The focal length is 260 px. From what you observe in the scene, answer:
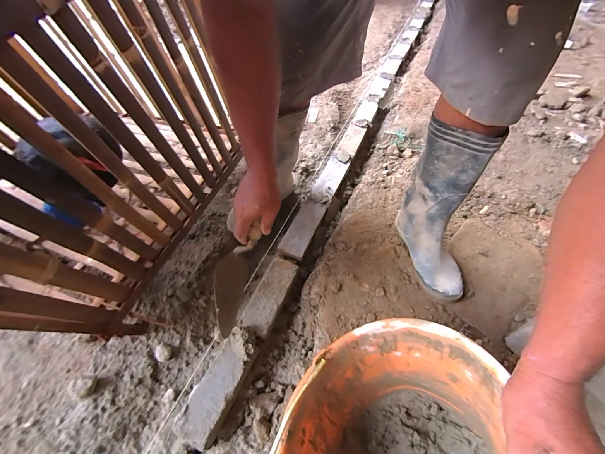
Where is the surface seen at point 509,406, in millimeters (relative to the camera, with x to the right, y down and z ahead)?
(202, 174, 251)

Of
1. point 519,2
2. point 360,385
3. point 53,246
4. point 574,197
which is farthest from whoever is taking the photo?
point 53,246

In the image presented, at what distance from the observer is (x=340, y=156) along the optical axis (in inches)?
36.59

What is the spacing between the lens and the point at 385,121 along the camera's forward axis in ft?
3.631

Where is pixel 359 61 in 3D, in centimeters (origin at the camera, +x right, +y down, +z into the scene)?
(12.4, -36.3, 56.5)

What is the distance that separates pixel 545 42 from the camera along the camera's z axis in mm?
311

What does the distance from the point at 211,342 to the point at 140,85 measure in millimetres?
602

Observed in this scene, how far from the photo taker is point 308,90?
1.920 ft

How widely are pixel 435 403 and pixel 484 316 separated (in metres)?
0.252

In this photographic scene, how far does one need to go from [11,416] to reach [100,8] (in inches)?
30.97

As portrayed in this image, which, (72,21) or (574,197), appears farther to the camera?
(72,21)

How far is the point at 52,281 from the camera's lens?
1.310ft

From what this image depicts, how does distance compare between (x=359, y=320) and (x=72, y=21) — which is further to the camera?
(x=359, y=320)

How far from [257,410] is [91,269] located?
1.993 feet

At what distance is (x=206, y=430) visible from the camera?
481 millimetres

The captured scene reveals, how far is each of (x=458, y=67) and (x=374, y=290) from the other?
1.534 feet

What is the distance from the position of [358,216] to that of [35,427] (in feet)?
2.827

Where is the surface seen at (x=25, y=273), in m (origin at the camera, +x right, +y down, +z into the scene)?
(-0.383, 0.064, 0.357)

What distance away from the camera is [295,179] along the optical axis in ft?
3.083

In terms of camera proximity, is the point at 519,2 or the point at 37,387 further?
the point at 37,387

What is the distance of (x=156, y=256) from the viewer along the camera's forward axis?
612mm

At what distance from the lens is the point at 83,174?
1.325 feet

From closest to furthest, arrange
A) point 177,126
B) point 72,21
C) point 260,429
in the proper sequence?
point 72,21 < point 260,429 < point 177,126
